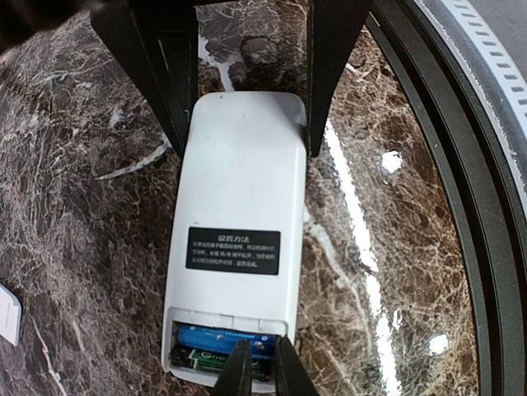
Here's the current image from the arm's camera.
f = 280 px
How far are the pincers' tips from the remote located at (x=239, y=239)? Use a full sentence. The remote located at (x=239, y=239) sits 4.2 centimetres from the gripper's fingertips.
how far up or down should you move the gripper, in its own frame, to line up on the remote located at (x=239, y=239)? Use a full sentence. In gripper coordinates, the vertical correction needed to align with the remote located at (x=239, y=239) is 2.9 centimetres up.
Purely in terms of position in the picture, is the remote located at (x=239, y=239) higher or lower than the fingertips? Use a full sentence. In the picture, the remote located at (x=239, y=239) appears higher than the fingertips.
